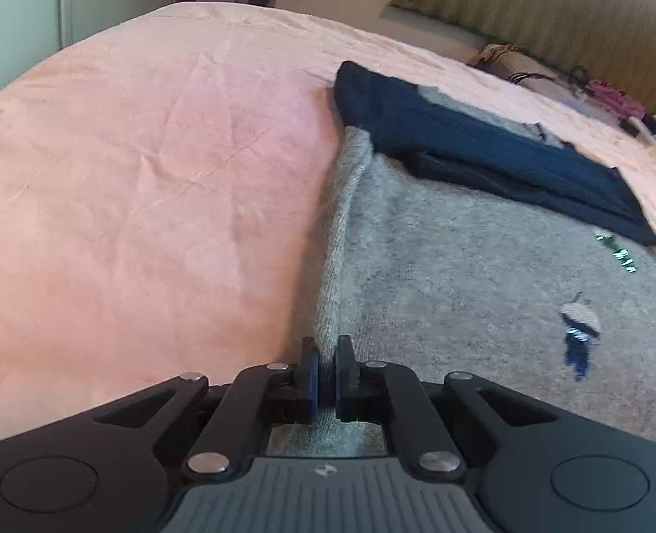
Measured from the camera, the farther of point x=459, y=498 and point x=309, y=227 is point x=309, y=227.
Point x=532, y=81 is at a depth of 36.4 in.
Point x=236, y=151 is at a depth of 9.8 in.
Point x=163, y=213 has a depth from the camera of 7.7 in.
The range from the camera to point x=447, y=182 is 11.0 in.
Looking through the camera, point x=525, y=389 is about 6.6 in away.
